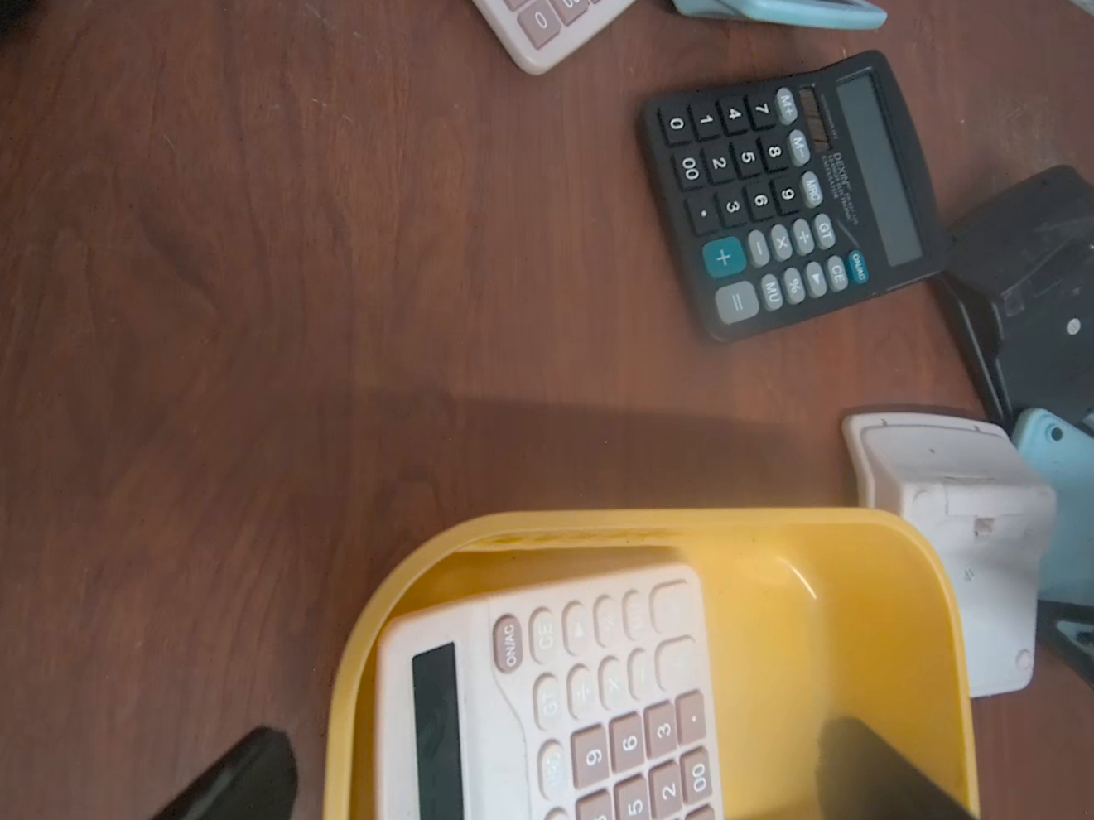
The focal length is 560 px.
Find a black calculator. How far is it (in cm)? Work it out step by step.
Position in the image: (785, 163)
Edges: (763, 82), (830, 311)
Size in the image = sqrt((830 - 763)^2 + (311 - 82)^2) = 239 px
Real size ≈ 11.7 cm
Distance from the camera = focal length * real size / size in the image = 560 * 11.7 / 239 = 27.4 cm
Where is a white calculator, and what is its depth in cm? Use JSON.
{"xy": [548, 798], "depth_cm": 18.3}
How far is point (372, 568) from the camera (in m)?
0.205
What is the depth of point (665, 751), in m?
0.208
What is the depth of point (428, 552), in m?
0.159
